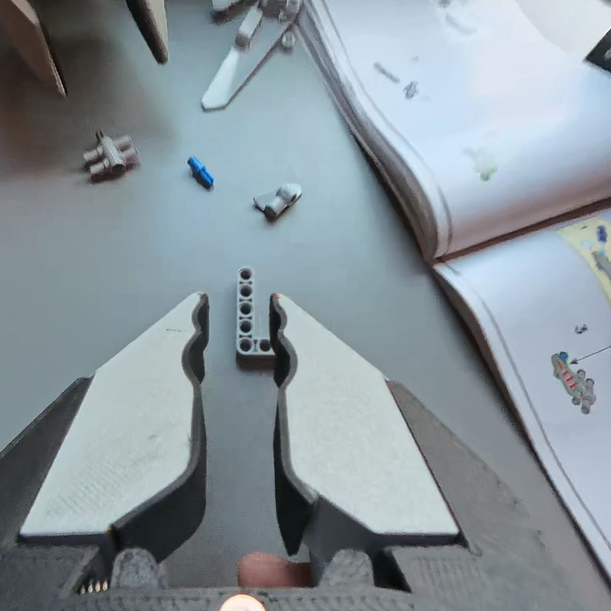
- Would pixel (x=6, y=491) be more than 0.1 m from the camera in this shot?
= No.
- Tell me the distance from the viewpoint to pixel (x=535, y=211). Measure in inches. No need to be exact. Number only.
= 8
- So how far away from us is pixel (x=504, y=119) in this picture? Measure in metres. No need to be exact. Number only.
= 0.22
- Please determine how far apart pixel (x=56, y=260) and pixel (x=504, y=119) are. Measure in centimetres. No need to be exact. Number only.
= 22
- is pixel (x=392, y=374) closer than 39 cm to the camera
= Yes.
